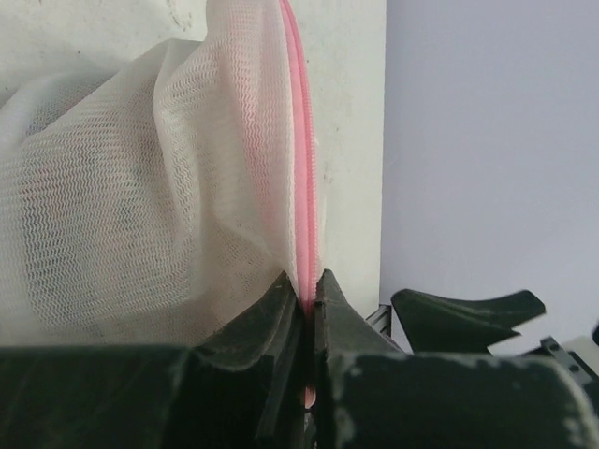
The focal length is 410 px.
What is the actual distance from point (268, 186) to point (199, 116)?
4.3 cm

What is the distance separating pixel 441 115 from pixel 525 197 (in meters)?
0.205

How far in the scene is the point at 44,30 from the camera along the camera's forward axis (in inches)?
7.66

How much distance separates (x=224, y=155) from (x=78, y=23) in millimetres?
129

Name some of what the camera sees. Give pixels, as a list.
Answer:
- mesh (117, 206)

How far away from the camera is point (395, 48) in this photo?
74.8 cm

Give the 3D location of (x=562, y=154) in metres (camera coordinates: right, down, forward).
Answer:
(0.431, -0.114, 0.635)

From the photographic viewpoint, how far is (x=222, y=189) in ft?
0.494

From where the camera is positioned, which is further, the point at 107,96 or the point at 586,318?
the point at 586,318

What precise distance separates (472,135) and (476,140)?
0.013 m

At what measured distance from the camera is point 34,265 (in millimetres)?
158

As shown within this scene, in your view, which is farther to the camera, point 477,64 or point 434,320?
point 477,64

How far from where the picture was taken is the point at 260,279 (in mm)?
149

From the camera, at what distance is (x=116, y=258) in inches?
6.37

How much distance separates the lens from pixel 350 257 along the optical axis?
0.585 m

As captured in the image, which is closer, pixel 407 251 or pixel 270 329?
pixel 270 329

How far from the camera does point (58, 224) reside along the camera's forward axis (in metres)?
0.159

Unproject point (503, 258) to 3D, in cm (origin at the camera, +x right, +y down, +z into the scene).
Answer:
(35.5, 6.0, 68.1)
